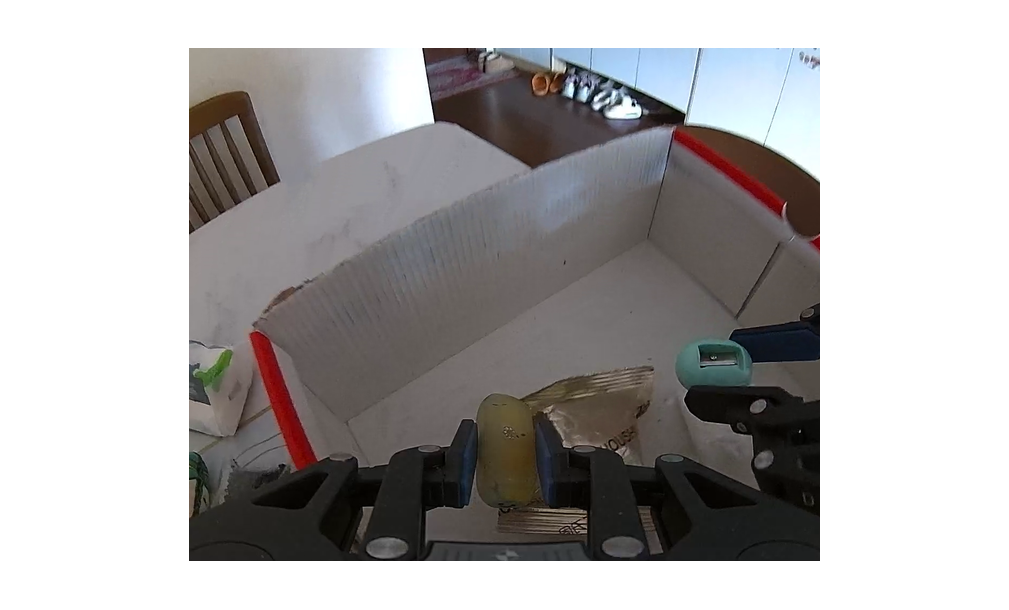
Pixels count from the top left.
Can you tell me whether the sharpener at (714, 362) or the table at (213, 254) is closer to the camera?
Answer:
sharpener
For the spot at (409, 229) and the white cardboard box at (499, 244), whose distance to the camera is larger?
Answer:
white cardboard box at (499, 244)
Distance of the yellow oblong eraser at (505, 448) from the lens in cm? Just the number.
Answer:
14.4
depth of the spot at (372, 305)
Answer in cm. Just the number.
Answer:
19.3
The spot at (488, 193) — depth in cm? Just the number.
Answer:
19.4
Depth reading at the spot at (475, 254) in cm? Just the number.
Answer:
21.6
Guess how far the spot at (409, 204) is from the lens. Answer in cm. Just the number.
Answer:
36.6
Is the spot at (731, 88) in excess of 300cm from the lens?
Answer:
No.
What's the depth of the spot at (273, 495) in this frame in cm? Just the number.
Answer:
7.0
